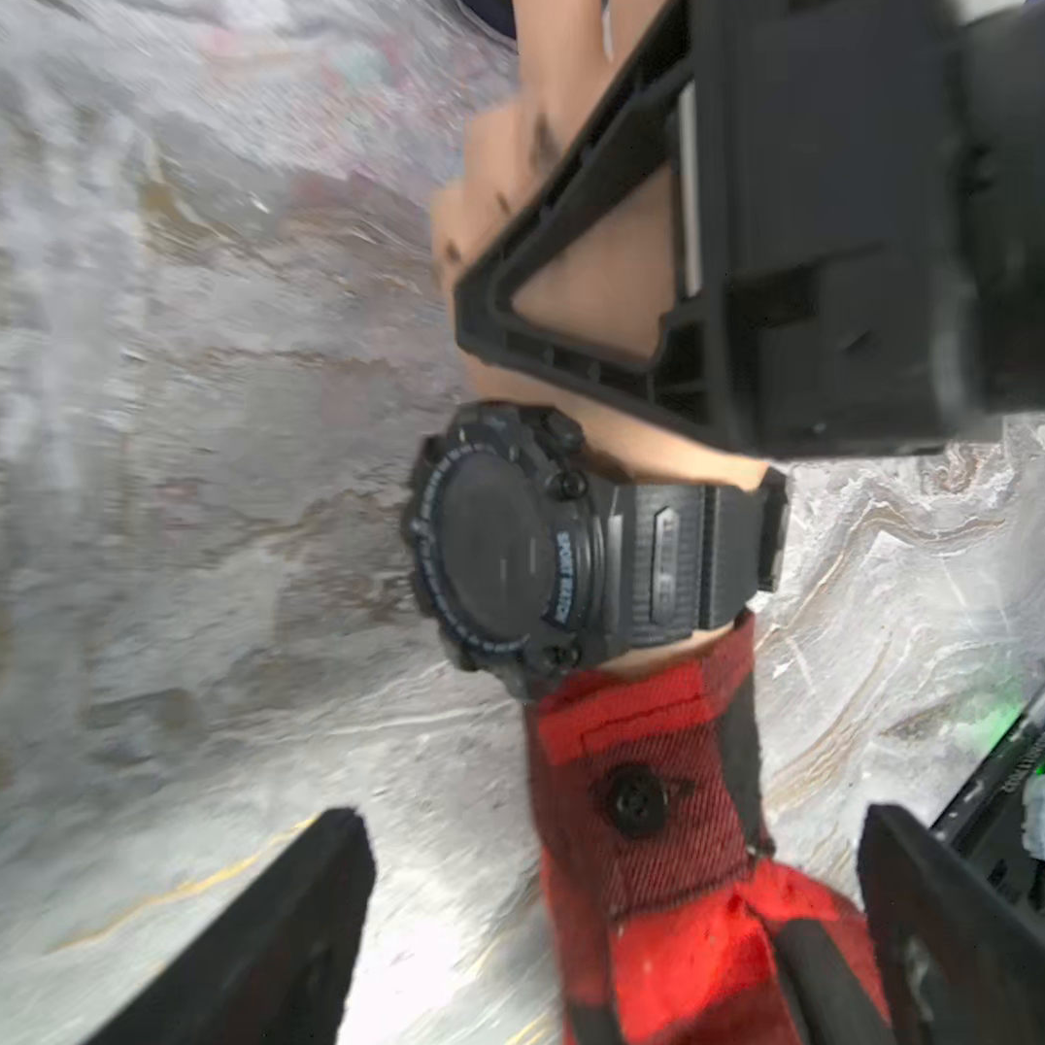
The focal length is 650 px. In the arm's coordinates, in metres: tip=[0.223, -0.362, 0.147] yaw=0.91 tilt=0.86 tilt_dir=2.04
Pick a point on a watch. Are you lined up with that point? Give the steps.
Watch: at (508, 550)
Going straight down, the gripper lands at: (437, 758)
Gap right in the picture ≈ -0.006 m (measured in the arm's xy plane; from this camera angle, the point appears right of the landing spot)
Gap up in the picture ≈ 0.049 m
Picture right, in the arm's axes = (cos(yaw), sin(yaw)) = (cos(0.91), sin(0.91)) = (0.614, 0.790)
Picture up, in the arm's axes = (-sin(yaw), cos(yaw)) = (-0.790, 0.614)
Move = gap right × picture right + gap up × picture up = -0.006 × (0.614, 0.790) + 0.049 × (-0.790, 0.614) = (-0.042, 0.025) m
New position = tip + move = (0.223, -0.362) + (-0.042, 0.025) = (0.181, -0.337) m
Length of the move = √((-0.042)² + 0.025²) = 0.049 m
Lined up (within 0.02 m)? 0.049 ≥ 0.02, so no
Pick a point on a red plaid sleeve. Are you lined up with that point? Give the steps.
Red plaid sleeve: at (668, 933)
Going straight down, the gripper lands at: (437, 758)
Gap right in the picture ≈ 0.031 m
Gap up in the picture ≈ -0.025 m
Picture right, in the arm's axes = (cos(yaw), sin(yaw)) = (cos(0.91), sin(0.91)) = (0.614, 0.790)
Picture up, in the arm's axes = (-sin(yaw), cos(yaw)) = (-0.790, 0.614)
Move = gap right × picture right + gap up × picture up = 0.031 × (0.614, 0.790) + (-0.025) × (-0.790, 0.614) = (0.039, 0.009) m
New position = tip + move = (0.223, -0.362) + (0.039, 0.009) = (0.262, -0.353) m
Length of the move = √(0.039² + 0.009²) = 0.040 m
Lined up (within 0.02 m)? 0.040 ≥ 0.02, so no
